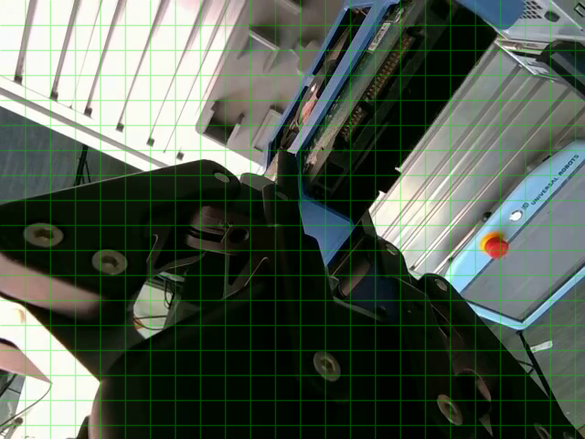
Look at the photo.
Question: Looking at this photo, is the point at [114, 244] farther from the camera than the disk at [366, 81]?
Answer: No.

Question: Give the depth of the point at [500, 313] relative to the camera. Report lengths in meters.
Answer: 0.606m.

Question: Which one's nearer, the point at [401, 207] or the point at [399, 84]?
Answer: The point at [399, 84].

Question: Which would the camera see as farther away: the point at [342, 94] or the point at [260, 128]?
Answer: The point at [260, 128].

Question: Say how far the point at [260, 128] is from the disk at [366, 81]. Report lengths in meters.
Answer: 0.331m.

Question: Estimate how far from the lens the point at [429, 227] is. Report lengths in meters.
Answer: 0.549m.

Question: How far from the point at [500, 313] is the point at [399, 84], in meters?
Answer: 0.617m.

